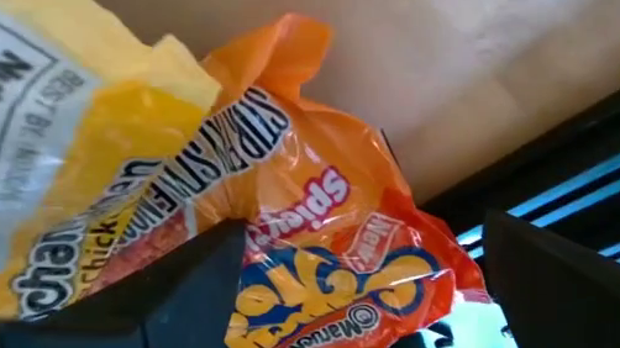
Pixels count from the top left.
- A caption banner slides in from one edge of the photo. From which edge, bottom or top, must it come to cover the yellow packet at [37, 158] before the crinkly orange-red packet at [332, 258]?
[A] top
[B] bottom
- [A]
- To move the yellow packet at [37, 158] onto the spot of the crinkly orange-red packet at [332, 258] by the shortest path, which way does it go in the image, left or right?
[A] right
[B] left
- [A]
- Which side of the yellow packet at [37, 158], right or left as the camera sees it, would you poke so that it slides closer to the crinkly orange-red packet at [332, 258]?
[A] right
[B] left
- [B]
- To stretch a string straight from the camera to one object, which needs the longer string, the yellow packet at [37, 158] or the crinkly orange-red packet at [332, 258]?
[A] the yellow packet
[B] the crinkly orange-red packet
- [B]
